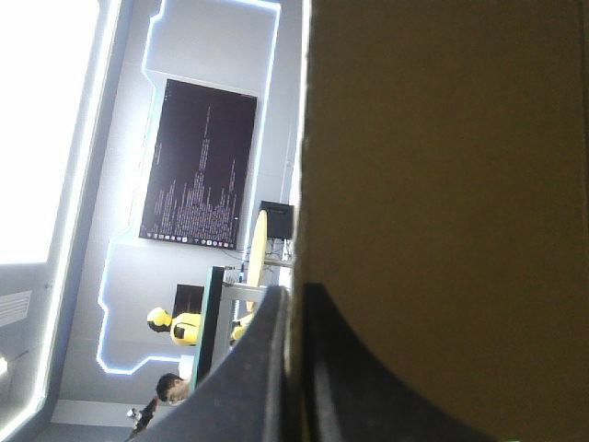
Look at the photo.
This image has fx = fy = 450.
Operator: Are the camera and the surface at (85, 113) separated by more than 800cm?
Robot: no
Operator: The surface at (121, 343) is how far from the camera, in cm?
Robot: I'd estimate 545.9cm.
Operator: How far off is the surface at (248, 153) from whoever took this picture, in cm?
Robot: Depth: 590.1cm.
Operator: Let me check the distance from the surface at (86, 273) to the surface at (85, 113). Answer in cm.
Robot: About 189.4cm apart.
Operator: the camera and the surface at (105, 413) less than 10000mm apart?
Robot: yes
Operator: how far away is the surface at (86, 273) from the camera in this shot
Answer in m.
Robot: It's 5.488m away.
